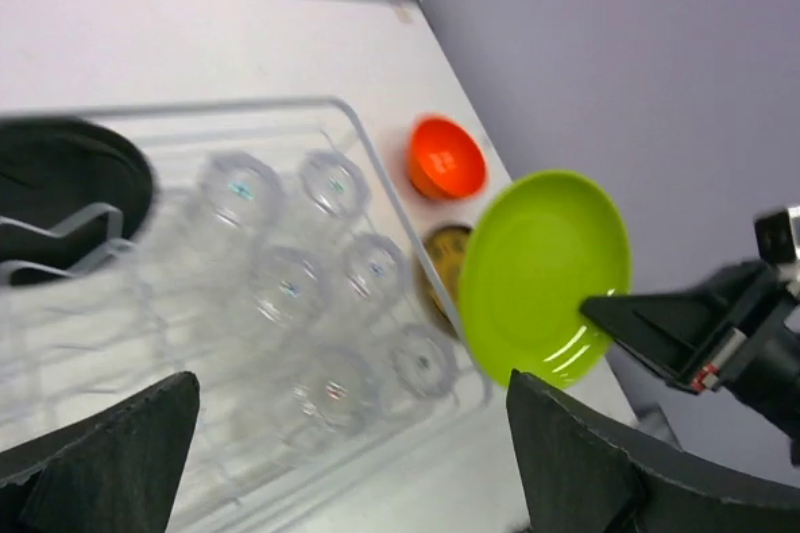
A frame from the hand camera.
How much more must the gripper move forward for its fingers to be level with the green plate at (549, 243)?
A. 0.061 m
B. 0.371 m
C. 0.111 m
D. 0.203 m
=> D
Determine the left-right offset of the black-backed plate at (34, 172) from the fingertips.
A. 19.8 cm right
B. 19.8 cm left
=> B
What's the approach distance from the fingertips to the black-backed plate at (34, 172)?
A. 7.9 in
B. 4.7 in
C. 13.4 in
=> A
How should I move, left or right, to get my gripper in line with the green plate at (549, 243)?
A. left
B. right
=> B
